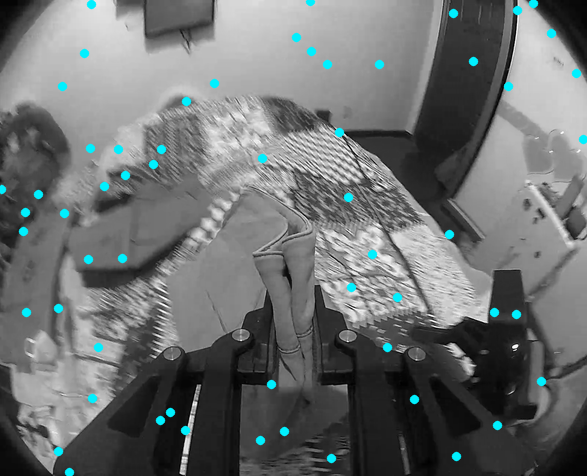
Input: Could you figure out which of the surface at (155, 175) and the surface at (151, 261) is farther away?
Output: The surface at (155, 175)
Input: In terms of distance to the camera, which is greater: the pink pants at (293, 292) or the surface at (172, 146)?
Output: The surface at (172, 146)
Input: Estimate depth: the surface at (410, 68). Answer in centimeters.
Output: 143.7 centimetres
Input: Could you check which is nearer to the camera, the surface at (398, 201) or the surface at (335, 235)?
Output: The surface at (335, 235)
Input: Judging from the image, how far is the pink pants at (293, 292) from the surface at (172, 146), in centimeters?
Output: 63.6 centimetres
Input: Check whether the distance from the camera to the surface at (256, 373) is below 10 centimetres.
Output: Yes
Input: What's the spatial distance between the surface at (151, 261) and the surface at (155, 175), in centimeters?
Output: 29.4 centimetres
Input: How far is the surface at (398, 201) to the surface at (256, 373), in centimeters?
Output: 49.5 centimetres
